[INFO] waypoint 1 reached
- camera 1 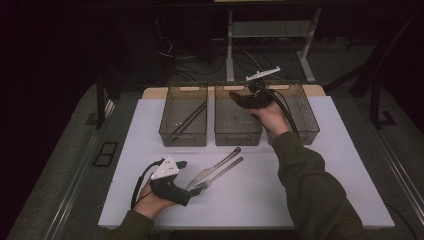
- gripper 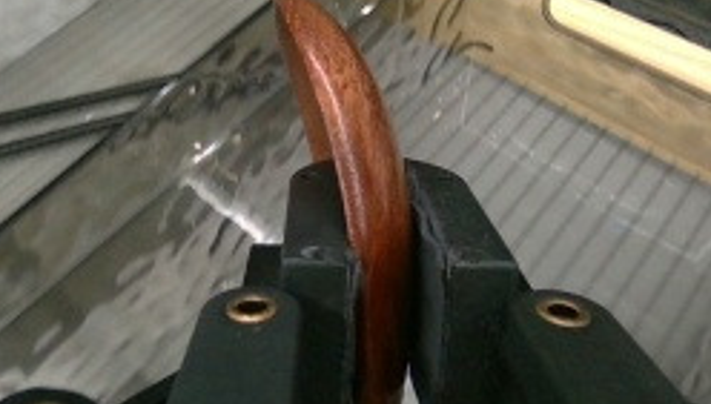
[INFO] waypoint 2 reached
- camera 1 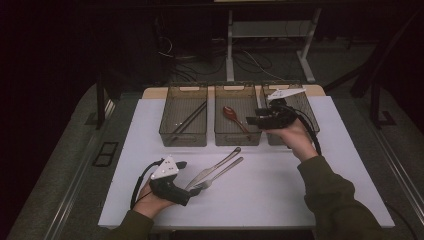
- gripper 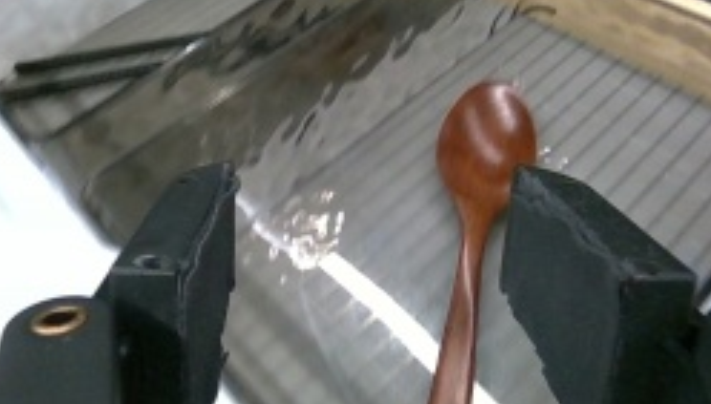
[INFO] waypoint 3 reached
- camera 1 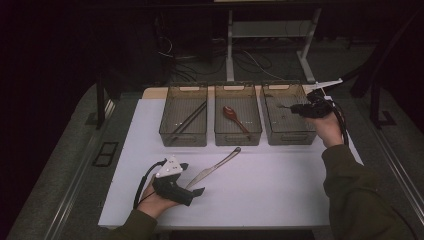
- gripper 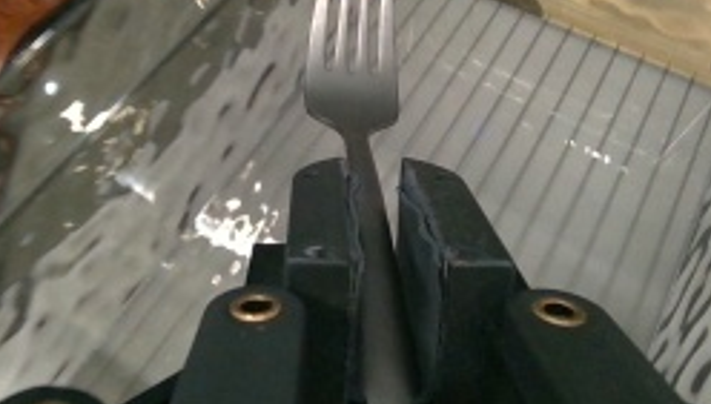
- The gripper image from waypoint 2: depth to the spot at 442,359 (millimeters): 227
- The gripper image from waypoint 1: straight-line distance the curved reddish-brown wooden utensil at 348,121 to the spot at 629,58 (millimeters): 218
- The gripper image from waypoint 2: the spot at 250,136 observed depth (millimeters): 250
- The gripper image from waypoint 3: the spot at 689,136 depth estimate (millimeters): 240
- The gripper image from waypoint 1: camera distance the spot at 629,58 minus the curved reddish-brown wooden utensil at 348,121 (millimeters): 179
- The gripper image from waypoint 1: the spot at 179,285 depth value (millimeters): 249
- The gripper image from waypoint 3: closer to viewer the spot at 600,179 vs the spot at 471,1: spot at 600,179
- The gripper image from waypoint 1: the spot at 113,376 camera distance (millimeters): 232
